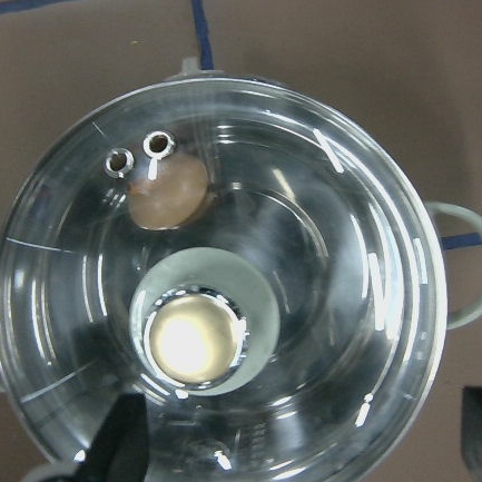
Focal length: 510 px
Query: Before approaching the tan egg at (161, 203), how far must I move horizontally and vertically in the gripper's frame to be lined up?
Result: left: 77mm, up: 50mm
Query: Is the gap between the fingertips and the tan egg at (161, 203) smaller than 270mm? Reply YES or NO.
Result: YES
